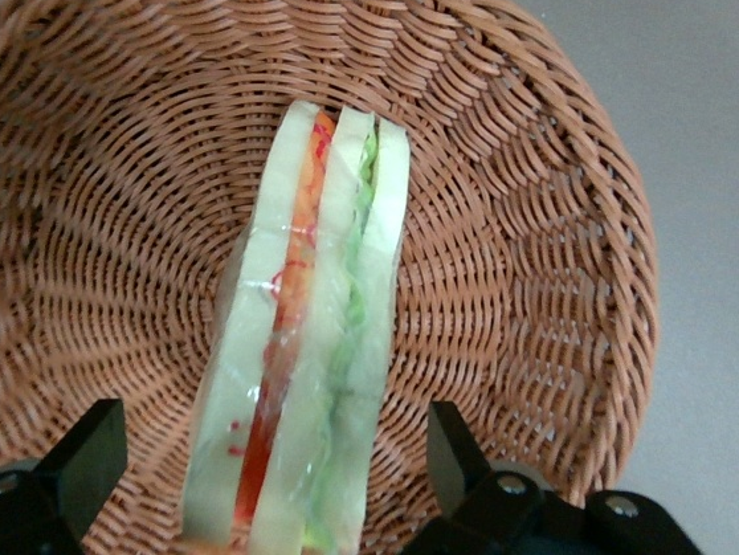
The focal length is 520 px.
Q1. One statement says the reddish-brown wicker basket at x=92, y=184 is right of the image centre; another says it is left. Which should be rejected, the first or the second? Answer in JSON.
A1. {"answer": "the first"}

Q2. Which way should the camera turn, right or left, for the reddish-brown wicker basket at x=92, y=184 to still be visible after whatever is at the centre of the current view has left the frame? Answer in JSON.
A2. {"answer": "left"}

